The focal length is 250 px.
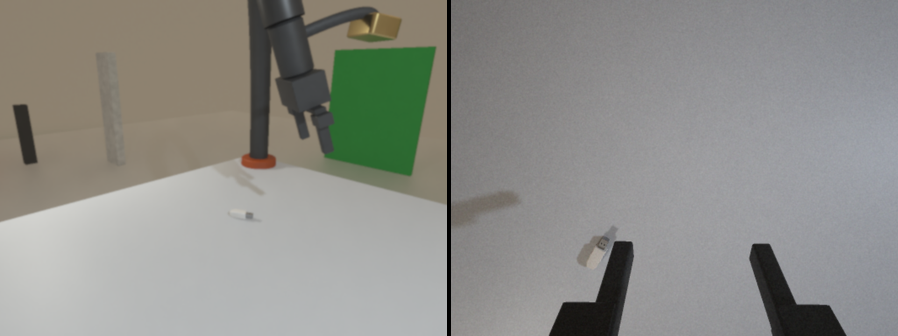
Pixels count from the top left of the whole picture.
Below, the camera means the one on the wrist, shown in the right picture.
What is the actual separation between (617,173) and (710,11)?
19.2 cm

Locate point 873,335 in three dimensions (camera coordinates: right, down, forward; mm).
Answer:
(245, 208, 295)

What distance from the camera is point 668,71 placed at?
26.3 centimetres

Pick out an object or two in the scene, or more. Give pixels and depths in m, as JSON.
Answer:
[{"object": "plug", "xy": [598, 253], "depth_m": 0.279}]

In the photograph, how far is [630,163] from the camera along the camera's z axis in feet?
0.91

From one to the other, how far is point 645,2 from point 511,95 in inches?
6.69

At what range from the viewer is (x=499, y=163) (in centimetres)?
28.1

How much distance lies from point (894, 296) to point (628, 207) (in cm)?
33.4

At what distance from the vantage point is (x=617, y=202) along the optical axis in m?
0.28

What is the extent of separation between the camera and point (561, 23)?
261mm

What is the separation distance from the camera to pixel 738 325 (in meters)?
0.30

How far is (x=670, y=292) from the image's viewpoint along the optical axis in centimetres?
29.5

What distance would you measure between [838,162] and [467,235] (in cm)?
42.9

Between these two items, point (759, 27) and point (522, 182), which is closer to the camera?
point (759, 27)

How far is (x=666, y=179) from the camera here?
0.911ft

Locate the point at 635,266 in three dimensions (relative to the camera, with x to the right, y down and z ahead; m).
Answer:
(-0.047, 0.117, 0.292)
